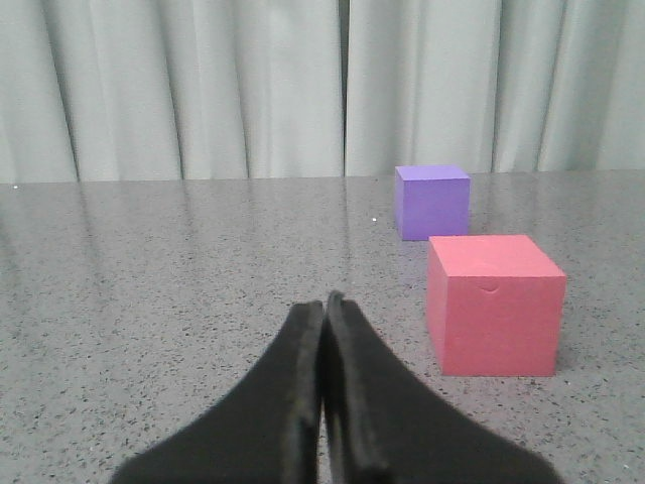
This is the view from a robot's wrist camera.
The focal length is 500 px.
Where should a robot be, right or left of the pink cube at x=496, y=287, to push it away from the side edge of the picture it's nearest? right
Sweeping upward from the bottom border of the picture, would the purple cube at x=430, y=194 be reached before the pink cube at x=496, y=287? no
